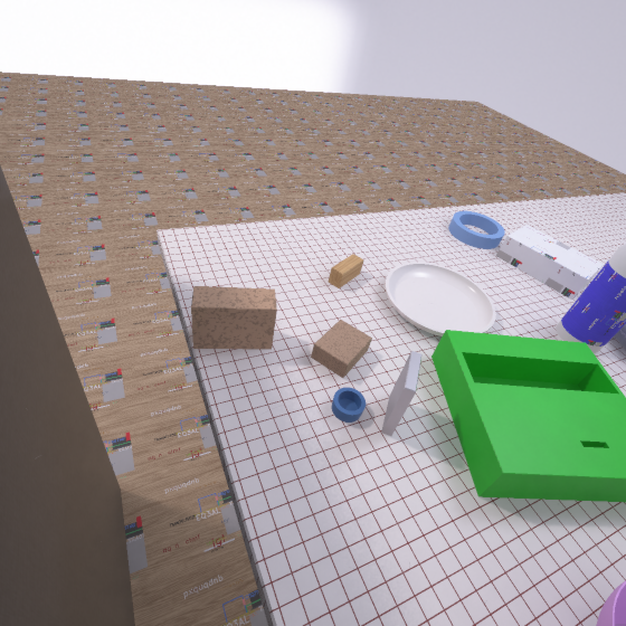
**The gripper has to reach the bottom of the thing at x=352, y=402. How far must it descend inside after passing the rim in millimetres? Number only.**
14

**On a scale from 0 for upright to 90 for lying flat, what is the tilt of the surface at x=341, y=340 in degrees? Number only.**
90

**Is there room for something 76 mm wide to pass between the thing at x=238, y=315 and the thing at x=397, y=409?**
yes

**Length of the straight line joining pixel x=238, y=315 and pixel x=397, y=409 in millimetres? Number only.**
193

